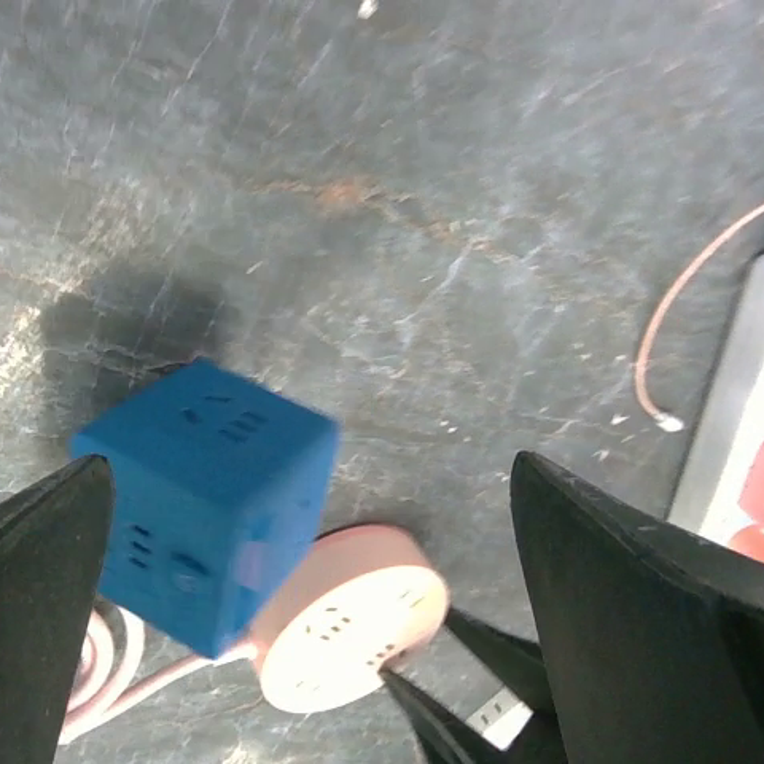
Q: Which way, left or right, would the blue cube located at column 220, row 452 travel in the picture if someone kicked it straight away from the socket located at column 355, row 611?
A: left
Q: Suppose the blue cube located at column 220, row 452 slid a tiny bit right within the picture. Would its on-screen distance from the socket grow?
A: no
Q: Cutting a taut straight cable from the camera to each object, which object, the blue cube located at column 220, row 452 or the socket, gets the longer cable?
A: the socket
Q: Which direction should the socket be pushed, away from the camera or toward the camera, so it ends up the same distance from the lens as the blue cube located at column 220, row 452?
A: toward the camera
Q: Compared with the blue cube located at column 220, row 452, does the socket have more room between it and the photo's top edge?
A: yes
